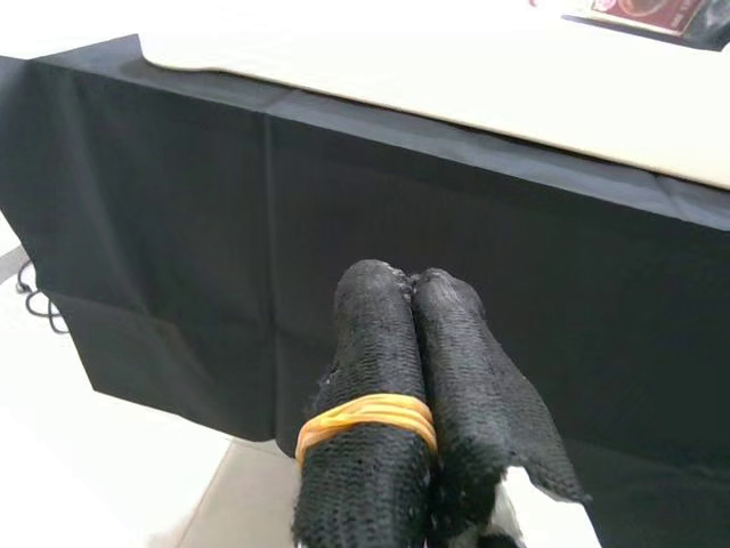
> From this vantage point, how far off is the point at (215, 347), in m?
~0.391m
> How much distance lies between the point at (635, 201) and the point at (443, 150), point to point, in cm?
~10.3cm
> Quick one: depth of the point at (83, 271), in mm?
~366mm
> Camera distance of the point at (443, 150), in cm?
~24.7cm
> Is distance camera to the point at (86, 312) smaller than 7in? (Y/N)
N
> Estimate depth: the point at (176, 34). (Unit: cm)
~27.5cm
